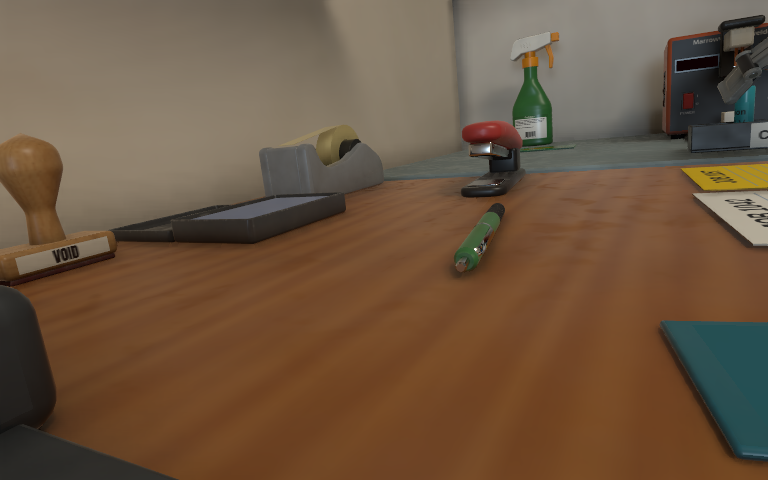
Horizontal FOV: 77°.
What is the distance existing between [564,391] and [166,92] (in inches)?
18.31

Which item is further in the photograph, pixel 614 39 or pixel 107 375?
pixel 614 39

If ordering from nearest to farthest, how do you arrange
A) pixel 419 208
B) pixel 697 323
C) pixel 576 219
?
pixel 697 323, pixel 576 219, pixel 419 208

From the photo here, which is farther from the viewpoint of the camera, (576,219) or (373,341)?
(576,219)

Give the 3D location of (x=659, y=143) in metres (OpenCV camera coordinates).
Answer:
(0.427, -0.150, 0.748)

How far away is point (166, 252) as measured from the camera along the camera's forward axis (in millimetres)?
297

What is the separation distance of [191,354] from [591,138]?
1.101 m

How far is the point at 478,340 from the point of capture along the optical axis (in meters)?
0.131

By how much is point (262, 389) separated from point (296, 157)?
0.352 meters

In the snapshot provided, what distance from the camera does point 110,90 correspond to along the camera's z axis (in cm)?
41.0

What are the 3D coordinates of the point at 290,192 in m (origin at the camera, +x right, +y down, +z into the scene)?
(-0.089, -0.045, 0.459)

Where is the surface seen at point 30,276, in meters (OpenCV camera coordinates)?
(-0.188, 0.019, 0.257)

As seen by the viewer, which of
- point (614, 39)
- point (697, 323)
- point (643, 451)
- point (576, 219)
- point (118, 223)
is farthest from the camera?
point (614, 39)

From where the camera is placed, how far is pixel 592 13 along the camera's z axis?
1019 mm

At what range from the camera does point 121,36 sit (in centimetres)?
41.8

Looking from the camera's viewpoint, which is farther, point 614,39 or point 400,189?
point 614,39

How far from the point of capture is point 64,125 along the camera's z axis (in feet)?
1.239

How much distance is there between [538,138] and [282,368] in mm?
990

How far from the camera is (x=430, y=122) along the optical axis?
3.392 ft

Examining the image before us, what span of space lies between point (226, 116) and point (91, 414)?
1.505ft

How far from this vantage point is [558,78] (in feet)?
3.539

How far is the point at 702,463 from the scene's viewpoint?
0.078 metres
